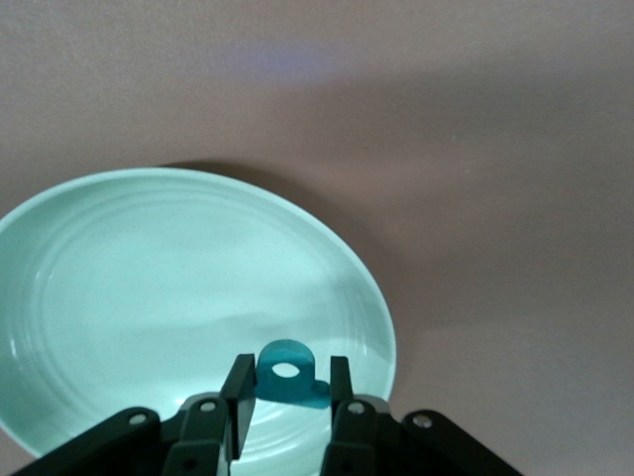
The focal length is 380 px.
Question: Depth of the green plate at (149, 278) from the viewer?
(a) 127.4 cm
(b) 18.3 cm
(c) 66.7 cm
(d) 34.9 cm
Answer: b

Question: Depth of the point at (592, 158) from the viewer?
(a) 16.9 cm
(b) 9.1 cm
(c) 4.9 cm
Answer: a

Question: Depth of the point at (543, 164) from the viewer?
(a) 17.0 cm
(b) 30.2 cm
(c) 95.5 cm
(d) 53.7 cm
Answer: a

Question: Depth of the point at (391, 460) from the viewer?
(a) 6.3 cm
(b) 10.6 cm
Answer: b

